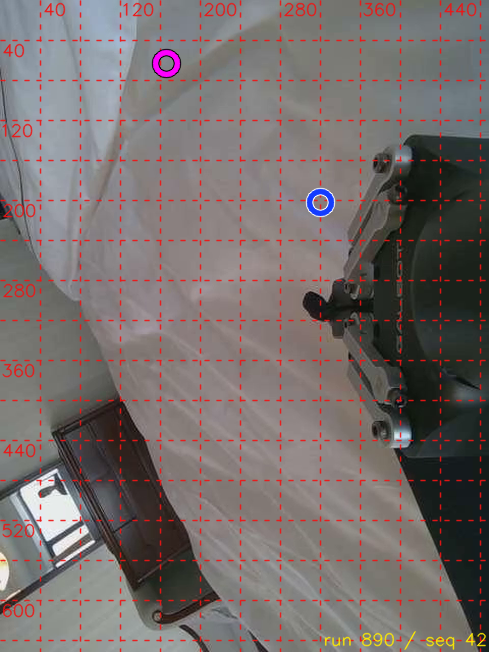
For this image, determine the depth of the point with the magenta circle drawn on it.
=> Roughly 13.7 in.
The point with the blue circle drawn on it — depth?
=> Looks like 10.5 in.
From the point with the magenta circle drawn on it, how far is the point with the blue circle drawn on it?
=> I'd say 8.2 in.
